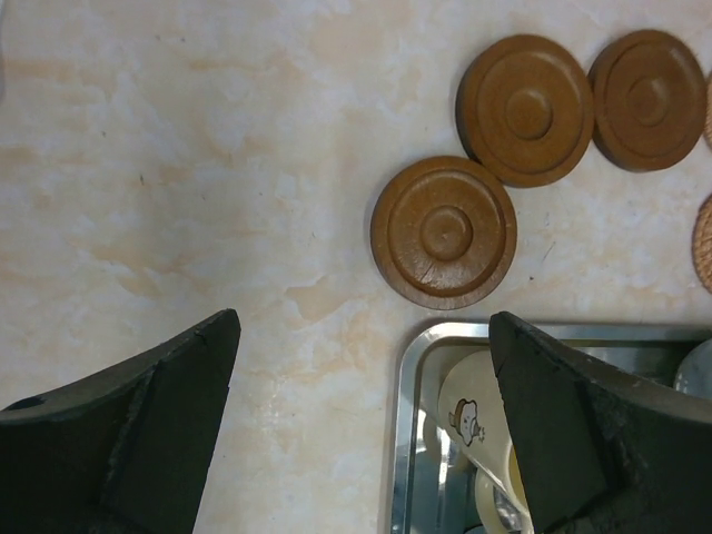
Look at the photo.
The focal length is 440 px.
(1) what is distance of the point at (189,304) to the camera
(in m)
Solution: Approximately 0.282 m
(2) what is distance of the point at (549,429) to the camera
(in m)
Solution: Approximately 0.102 m
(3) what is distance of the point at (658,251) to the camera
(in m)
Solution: Approximately 0.360 m
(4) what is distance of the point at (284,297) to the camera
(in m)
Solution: Approximately 0.295 m
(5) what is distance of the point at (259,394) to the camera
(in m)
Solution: Approximately 0.296 m
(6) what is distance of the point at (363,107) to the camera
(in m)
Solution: Approximately 0.298 m
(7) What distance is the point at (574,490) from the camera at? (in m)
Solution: Approximately 0.090 m
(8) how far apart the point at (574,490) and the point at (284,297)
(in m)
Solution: Approximately 0.228 m
